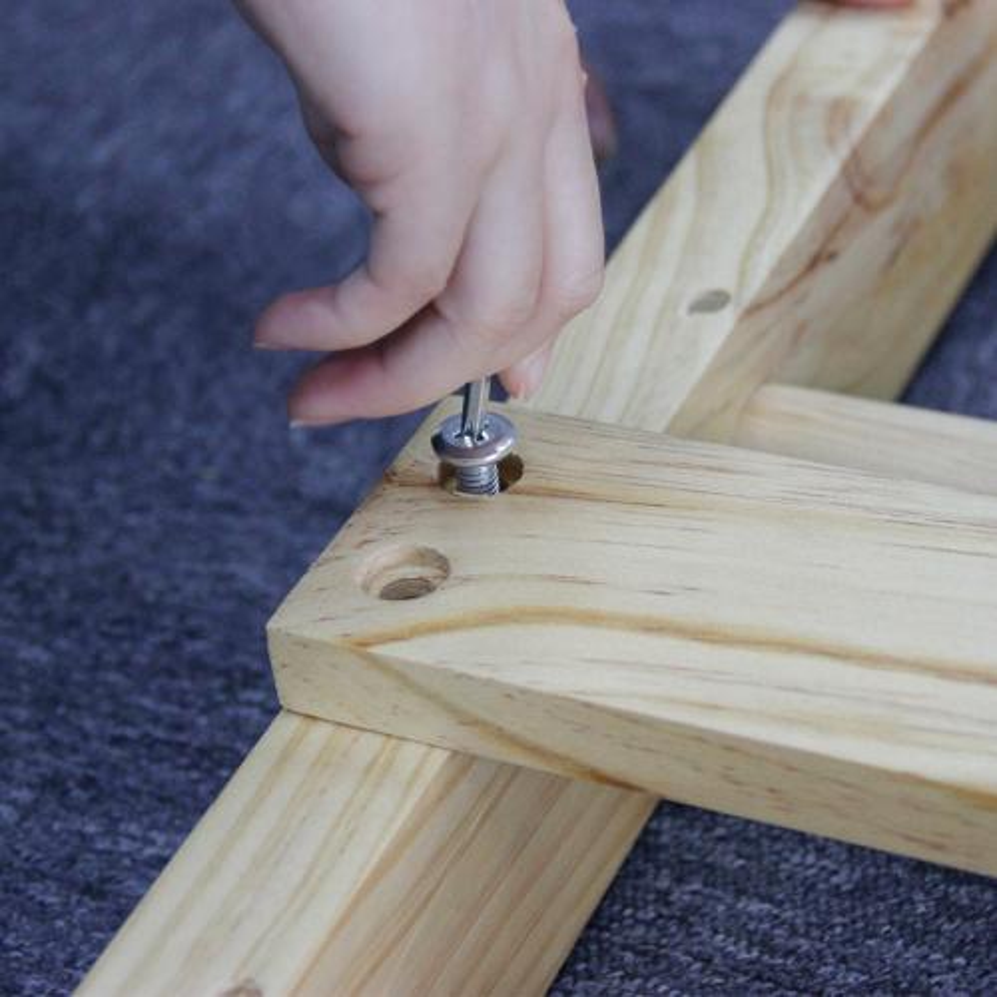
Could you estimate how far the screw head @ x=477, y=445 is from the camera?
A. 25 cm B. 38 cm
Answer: B
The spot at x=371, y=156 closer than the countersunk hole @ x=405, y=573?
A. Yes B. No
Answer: A
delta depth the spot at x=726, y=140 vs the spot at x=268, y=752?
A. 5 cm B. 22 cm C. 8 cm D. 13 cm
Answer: D
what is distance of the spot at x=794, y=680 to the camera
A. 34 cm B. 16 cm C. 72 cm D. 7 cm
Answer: A
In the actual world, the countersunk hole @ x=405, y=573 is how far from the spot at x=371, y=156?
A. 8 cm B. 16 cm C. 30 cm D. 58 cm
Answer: A
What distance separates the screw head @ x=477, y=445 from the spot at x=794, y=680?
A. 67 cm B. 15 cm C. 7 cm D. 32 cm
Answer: C
